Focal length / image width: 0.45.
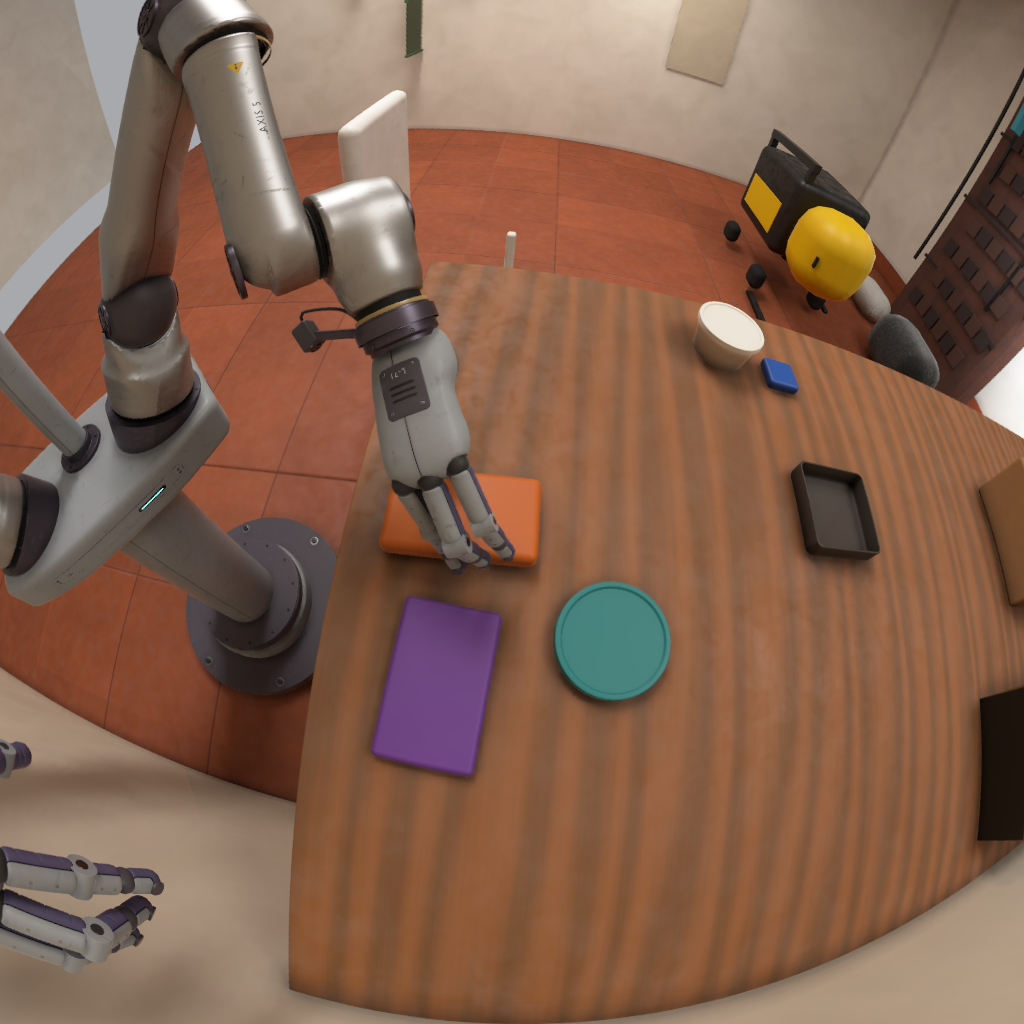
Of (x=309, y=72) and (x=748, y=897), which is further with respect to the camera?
(x=309, y=72)

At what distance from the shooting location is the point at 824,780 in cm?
35.3

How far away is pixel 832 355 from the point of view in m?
0.660

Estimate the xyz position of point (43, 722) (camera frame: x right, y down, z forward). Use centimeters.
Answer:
(-128.1, 57.6, 68.2)

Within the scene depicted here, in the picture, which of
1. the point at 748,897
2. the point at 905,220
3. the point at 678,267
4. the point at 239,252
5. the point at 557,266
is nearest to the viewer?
the point at 239,252

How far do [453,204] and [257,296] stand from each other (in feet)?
4.173

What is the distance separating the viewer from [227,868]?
1.478ft

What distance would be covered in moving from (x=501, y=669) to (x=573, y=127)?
4.332m

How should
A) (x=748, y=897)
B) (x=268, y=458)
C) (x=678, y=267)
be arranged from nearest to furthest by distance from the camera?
(x=748, y=897)
(x=268, y=458)
(x=678, y=267)

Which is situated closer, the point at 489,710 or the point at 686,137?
the point at 489,710

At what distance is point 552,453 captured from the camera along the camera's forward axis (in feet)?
1.636

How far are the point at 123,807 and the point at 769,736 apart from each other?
101.9 centimetres

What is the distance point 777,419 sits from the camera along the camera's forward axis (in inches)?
22.17

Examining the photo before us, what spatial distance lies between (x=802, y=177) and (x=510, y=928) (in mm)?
2741

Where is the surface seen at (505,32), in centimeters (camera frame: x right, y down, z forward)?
(-5.1, -375.4, 218.1)

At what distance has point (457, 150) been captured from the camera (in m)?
2.755

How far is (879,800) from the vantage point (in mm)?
338

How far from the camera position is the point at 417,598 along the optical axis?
40.4cm

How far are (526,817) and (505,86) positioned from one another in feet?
14.547

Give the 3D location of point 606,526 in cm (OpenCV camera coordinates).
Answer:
(9.7, 1.5, 46.5)

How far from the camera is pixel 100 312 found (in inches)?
14.64

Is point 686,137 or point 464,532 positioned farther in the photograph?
point 686,137

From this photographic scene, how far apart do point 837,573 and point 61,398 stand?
2967mm
